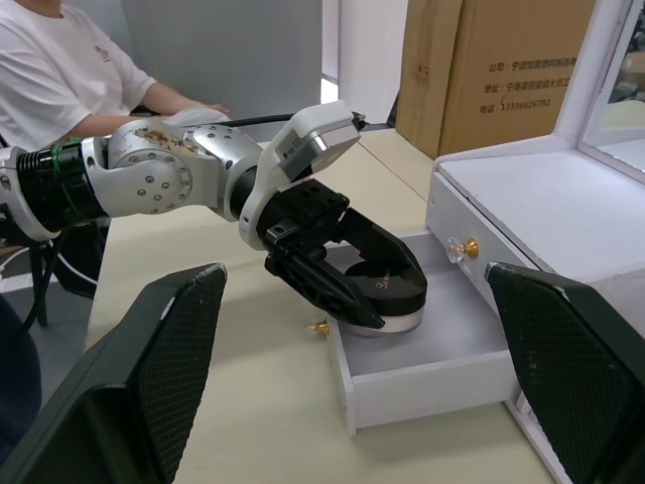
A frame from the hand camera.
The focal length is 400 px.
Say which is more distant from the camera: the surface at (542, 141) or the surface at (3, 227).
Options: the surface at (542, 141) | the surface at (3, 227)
the surface at (542, 141)
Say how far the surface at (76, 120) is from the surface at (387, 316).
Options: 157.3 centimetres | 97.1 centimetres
97.1 centimetres
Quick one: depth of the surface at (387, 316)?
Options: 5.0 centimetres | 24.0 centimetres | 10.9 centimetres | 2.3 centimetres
24.0 centimetres
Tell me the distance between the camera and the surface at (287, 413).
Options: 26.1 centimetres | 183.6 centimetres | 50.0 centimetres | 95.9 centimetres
26.1 centimetres
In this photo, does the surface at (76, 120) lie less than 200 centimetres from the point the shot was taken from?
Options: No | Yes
Yes
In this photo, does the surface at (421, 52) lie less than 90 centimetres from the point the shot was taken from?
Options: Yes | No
Yes
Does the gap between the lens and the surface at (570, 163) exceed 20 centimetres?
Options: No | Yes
Yes
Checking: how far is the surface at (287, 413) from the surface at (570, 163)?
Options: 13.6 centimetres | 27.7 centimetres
27.7 centimetres
